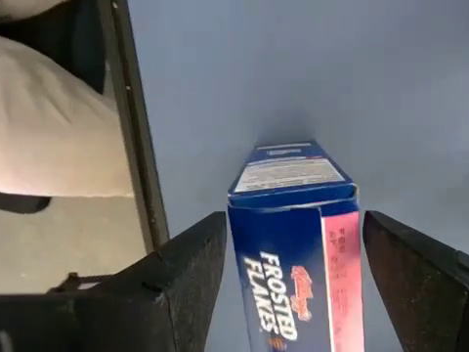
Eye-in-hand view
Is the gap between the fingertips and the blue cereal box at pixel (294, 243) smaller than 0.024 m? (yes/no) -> yes
